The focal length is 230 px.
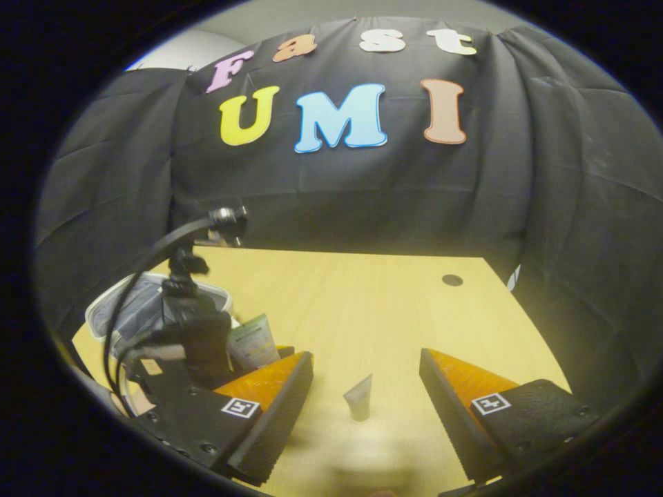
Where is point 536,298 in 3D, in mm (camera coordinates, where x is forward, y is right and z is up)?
(493, 691, -194)

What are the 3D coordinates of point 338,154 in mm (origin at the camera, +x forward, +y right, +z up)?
(736, 13, 384)

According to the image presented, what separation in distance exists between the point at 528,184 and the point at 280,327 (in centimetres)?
92.6

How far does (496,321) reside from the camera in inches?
12.70

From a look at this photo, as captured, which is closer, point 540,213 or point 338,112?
point 540,213

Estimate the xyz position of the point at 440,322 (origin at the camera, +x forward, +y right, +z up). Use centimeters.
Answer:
(35.4, 20.0, -15.8)

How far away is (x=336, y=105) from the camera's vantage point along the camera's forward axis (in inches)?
26.31

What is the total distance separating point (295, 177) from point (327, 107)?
338 millimetres

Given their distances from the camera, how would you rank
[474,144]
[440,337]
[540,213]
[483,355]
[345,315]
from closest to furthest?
[483,355] < [440,337] < [345,315] < [540,213] < [474,144]

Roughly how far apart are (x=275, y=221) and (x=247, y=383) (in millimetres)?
845

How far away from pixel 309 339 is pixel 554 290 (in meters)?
0.731

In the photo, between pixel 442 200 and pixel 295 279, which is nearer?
pixel 295 279

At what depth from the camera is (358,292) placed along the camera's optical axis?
485mm

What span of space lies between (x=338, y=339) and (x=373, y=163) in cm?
63.9

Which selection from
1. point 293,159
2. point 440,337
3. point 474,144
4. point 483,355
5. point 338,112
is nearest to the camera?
point 483,355

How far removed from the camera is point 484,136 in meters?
0.547

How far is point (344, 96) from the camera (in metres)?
0.646

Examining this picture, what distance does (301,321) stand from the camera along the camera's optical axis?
0.404 metres

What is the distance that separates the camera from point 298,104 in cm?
70.2

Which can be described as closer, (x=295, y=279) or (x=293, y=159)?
(x=295, y=279)

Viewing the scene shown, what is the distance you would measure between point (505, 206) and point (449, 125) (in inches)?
15.38

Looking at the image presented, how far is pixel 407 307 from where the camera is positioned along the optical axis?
0.414 metres

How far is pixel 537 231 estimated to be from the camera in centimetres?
50.5
